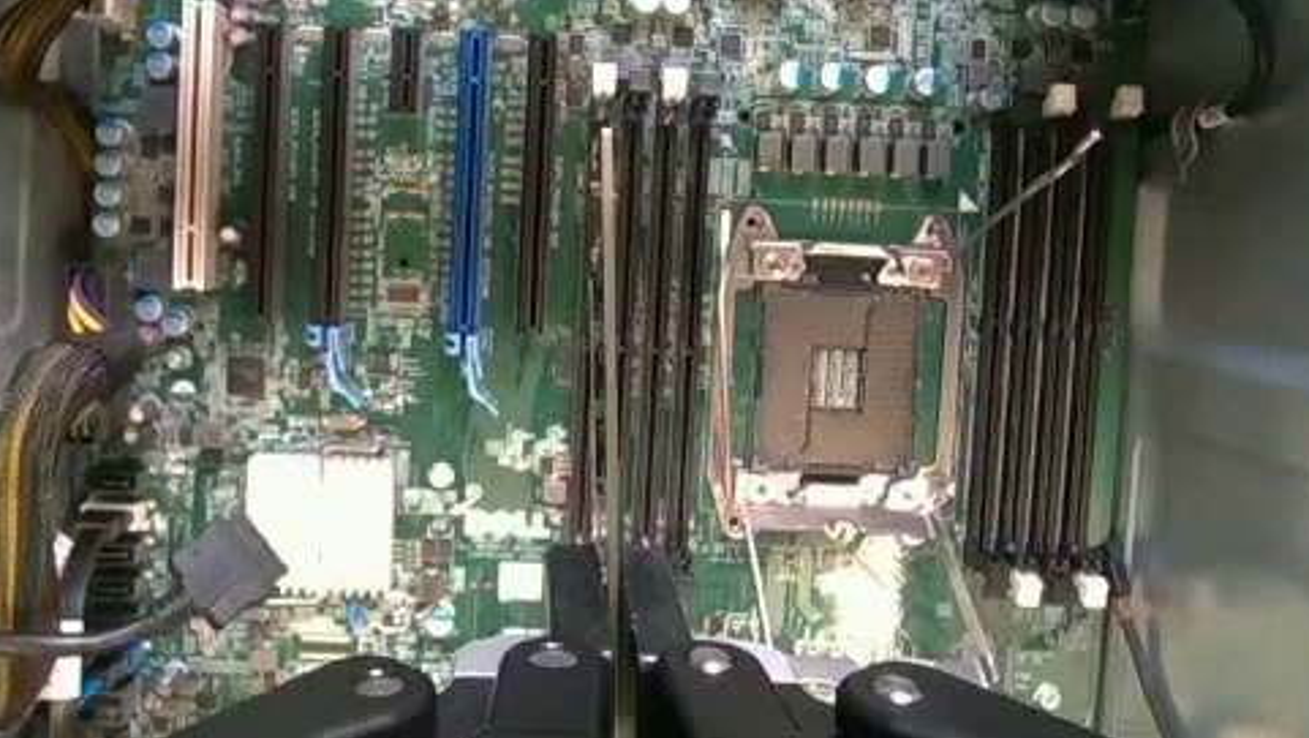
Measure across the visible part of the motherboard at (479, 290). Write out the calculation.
Physical span ≈ 30.9 cm
Edges: (94, 297), (1122, 279)
Apparent span = √((1122 − 94)² + (297 − 279)²) = 1028 px
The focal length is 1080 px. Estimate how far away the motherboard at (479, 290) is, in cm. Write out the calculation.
Distance = focal length × physical span ÷ apparent span = 1080 × 30.9 ÷ 1028 = 32.5 cm
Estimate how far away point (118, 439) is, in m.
0.328
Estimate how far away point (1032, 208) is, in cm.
32.5
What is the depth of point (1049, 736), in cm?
9.2
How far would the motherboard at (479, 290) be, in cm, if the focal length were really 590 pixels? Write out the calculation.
Distance = focal length × physical span ÷ apparent span = 590 × 30.9 ÷ 1028 = 17.7 cm
